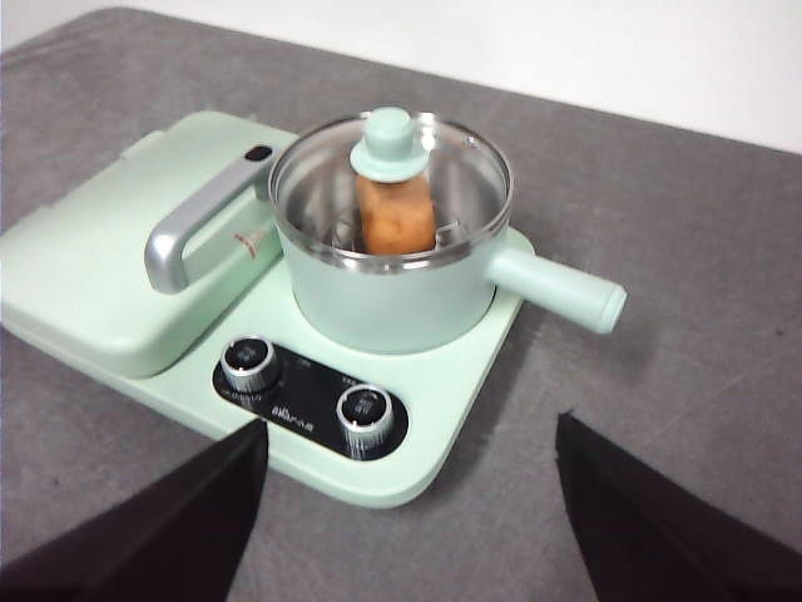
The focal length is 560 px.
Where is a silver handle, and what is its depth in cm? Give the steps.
Location: (211, 198)
Edge pixels: (151, 282), (255, 145)
Apparent size = sqrt((255 - 151)^2 + (282 - 145)^2) = 172 px
Actual size ≈ 12.7 cm
Depth = focal length * actual size / apparent size = 560 * 12.7 / 172 = 41.3 cm
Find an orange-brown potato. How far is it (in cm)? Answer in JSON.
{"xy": [395, 216], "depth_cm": 35.9}
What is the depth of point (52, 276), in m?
0.387
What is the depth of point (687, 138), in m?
0.656
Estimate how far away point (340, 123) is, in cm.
40.1
